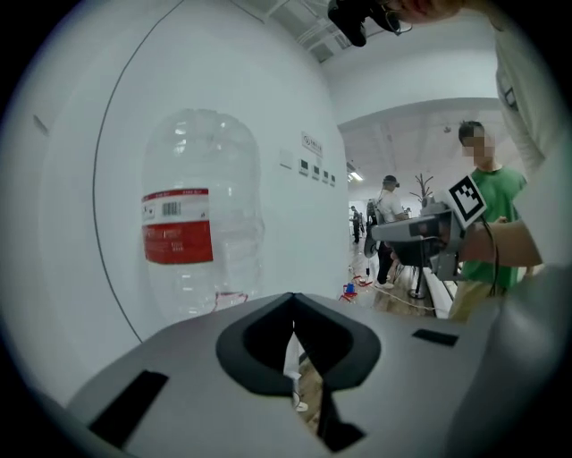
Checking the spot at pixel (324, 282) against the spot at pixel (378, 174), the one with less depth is the spot at pixel (324, 282).
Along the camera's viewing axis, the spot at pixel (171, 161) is 0.146 metres out.
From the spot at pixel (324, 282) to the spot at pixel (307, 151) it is 0.975 metres.
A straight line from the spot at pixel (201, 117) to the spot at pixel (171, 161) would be 0.089 metres long.
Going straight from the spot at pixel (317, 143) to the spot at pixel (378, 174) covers 5.493 metres.
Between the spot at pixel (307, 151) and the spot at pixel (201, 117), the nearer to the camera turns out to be the spot at pixel (201, 117).
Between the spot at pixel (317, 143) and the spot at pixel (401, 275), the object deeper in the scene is the spot at pixel (401, 275).
